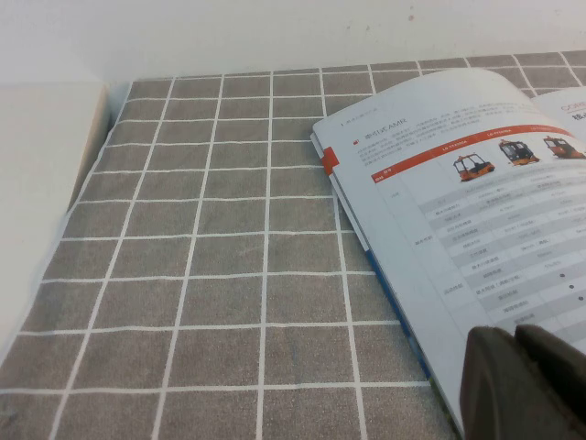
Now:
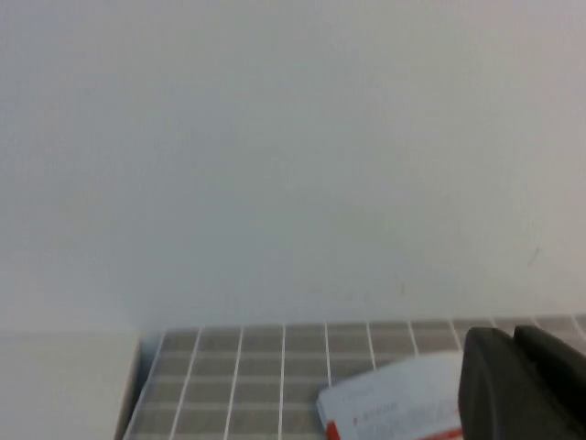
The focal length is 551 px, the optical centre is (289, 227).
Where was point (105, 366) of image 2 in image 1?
[65, 113]
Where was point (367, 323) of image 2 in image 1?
[368, 65]
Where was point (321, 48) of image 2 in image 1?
out of view
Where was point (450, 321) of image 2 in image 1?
[465, 57]
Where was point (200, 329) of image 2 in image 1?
[173, 78]
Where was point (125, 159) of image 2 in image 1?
out of view
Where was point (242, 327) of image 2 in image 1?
[222, 74]
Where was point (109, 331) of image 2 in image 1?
[67, 82]
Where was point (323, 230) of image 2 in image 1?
out of view
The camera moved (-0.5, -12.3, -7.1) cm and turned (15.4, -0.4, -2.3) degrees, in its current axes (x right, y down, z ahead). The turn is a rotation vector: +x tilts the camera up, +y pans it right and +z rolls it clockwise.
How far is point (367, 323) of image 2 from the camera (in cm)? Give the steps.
In image 1: (368, 65)
Lens distortion: small
Corrected for the turn = (368, 65) rotated by (-15.4, 0.4, 2.3) degrees = (372, 221)
Disparity in y = 221 - 323 = -102 px
Pixels from centre = 221 - 227 = -6 px
Depth = (focal length × move down - pixels from centre × move ahead) / disparity = (551 × (-12.3) - (-6) × (-7.1)) / (-102) = (-6777.3 - 42.6) / (-102) = -6819.9 / (-102) = 66.9 cm
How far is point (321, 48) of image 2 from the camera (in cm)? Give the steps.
In image 1: out of view, so can't triangulate
Depth ≈ 49.1 cm
